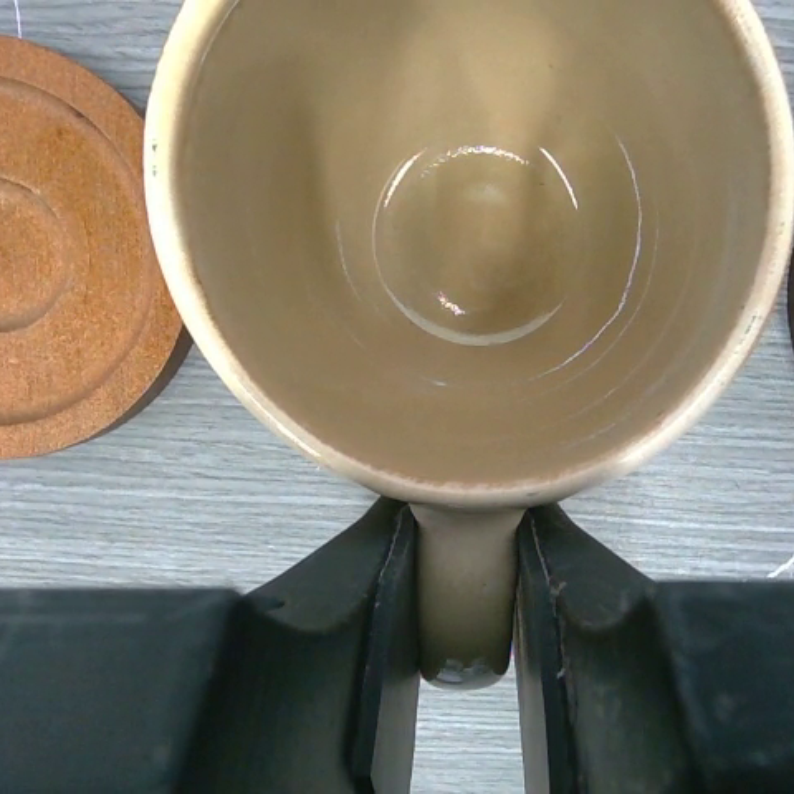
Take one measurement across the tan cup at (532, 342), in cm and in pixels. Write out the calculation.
True span ≈ 7.5 cm
Opposite edges: (197, 342), (753, 342)
Span in pixels = 753 - 197 = 556 px
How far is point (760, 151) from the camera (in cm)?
9.2
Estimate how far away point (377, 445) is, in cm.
9.6
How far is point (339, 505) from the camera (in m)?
0.186
